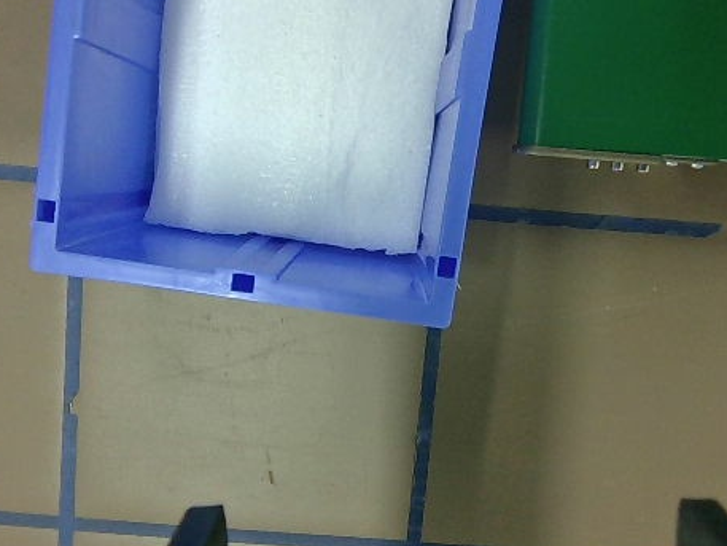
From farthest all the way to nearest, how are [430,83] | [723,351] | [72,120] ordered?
[723,351] → [430,83] → [72,120]

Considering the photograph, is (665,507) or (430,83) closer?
(430,83)

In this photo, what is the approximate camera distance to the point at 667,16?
0.39 m

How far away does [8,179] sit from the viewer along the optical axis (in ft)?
1.56

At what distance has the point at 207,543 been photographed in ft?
0.44

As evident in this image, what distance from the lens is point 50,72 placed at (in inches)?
13.31

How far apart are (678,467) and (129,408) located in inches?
14.73

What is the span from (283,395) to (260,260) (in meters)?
0.14

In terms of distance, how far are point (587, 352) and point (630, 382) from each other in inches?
1.44

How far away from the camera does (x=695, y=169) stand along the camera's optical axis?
0.47 m

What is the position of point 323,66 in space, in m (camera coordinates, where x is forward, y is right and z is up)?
(0.432, -0.023, 0.122)

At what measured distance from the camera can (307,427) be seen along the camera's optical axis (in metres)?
0.50

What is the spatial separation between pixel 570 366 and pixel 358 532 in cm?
18.4

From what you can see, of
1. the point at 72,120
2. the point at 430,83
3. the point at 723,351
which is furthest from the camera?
the point at 723,351

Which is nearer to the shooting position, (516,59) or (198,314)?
(516,59)

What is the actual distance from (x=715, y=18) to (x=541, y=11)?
0.10 metres

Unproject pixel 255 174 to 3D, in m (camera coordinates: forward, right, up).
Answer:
(0.441, -0.065, 0.059)

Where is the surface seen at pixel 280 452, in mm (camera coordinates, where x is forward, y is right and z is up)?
(503, -56, -121)

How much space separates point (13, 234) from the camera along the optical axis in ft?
1.58

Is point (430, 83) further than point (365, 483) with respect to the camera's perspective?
No

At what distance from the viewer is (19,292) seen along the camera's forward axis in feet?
1.60

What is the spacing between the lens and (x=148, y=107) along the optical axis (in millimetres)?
434

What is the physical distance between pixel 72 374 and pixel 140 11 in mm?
240
